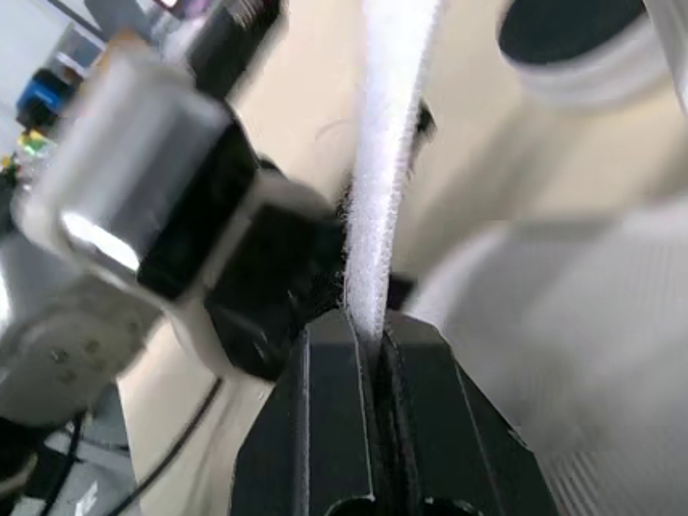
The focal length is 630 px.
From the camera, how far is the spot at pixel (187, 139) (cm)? Close to 12.6 centimeters.
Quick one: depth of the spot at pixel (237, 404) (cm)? Somewhere near 30.4 centimeters.
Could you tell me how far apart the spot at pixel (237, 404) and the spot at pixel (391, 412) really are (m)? The distance is about 0.247 meters.
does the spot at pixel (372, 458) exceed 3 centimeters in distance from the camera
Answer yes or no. Yes
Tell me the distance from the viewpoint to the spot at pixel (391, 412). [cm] Somewhere near 7.1 centimeters.
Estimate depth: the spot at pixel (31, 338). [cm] Depth: 21.2 centimeters.
